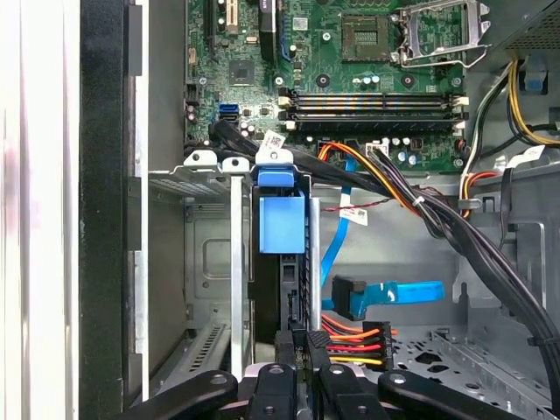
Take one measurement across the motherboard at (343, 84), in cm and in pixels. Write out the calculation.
Physical size ≈ 24.2 cm
Edge pixels: (187, 81), (462, 87)
Size in pixels = √((462 − 187)² + (87 − 81)²) = 275 px
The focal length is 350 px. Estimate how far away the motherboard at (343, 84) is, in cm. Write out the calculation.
Distance from the camera = focal length × physical size / size in pixels = 350 × 24.2 / 275 = 30.8 cm
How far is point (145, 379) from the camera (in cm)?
14.8
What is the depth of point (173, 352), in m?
0.262
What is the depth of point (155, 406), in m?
0.092
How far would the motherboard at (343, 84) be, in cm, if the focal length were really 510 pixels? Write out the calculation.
Distance from the camera = focal length × physical size / size in pixels = 510 × 24.2 / 275 = 44.9 cm
